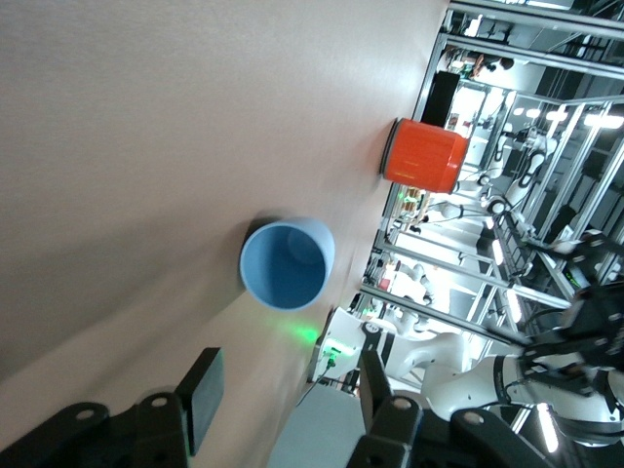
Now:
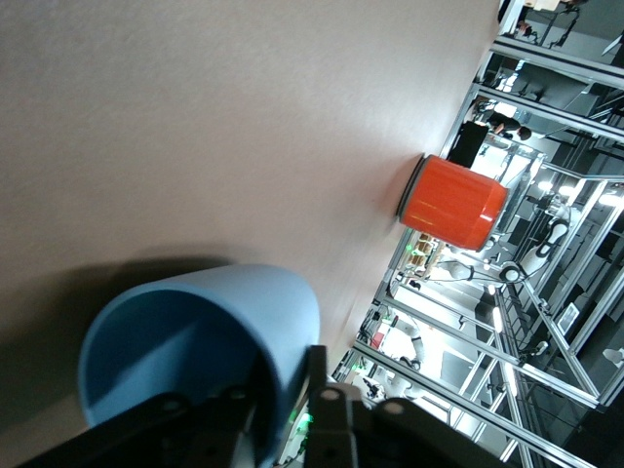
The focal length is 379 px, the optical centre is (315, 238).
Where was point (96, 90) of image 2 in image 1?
[244, 173]
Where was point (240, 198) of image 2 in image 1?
[282, 195]
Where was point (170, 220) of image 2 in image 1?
[259, 212]
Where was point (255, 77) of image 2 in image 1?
[285, 141]
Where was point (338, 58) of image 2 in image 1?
[319, 107]
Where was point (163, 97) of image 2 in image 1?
[258, 166]
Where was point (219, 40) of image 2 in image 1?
[273, 136]
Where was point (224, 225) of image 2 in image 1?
[276, 209]
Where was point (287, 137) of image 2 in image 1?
[299, 158]
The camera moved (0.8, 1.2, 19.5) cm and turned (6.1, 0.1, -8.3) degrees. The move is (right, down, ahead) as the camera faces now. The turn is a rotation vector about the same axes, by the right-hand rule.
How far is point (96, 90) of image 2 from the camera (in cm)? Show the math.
Match in image 1: (244, 173)
Lens distortion: small
Corrected for the turn = (244, 173) rotated by (-6.1, -0.1, 8.3) degrees = (251, 204)
Shift in x = 251 − 96 = 155 px
Pixels from centre = 251 − 315 = -64 px
Depth = (focal length × move right − pixels from centre × move ahead) ÷ shift = (379 × 0.8 − (-64) × 19.5) ÷ 155 = (303.2 − (-1248)) ÷ 155 = 1551.2 ÷ 155 = 10.0 cm
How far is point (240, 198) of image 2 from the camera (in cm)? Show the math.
Match in image 1: (282, 195)
Lens distortion: small
Corrected for the turn = (282, 195) rotated by (-6.1, -0.1, 8.3) degrees = (285, 231)
Shift in x = 285 − 240 = 45 px
Pixels from centre = 285 − 315 = -30 px
Depth = (focal length × move right − pixels from centre × move ahead) ÷ shift = (379 × 0.8 − (-30) × 19.5) ÷ 45 = (303.2 − (-585)) ÷ 45 = 888.2 ÷ 45 = 19.7 cm
